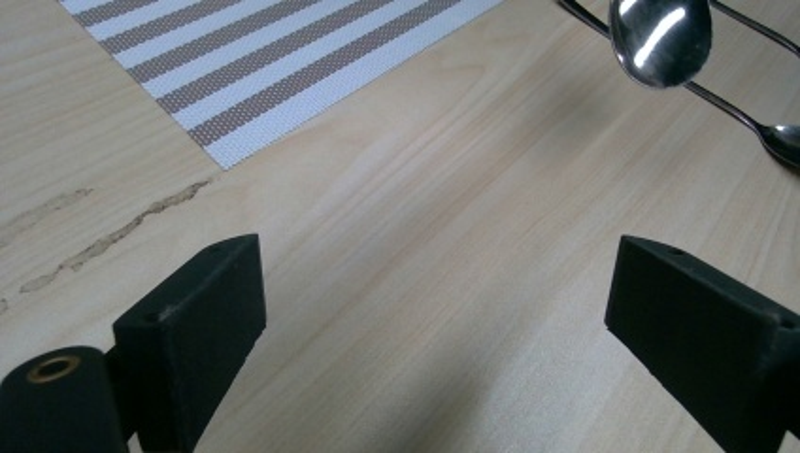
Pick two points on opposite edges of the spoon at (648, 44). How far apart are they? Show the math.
Real size: about 3.5 cm
Endpoints: (612, 44), (710, 44)
Apparent size = 710 - 612 = 98 px
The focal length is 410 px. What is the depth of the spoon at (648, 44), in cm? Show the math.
Distance = focal length * real size / apparent size = 410 * 3.5 / 98 = 14.6 cm
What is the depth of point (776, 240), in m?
0.18
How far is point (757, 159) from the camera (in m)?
0.20
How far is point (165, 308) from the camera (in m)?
0.06
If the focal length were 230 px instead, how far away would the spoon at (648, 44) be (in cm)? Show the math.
Distance = focal length * real size / apparent size = 230 * 3.5 / 98 = 8.2 cm
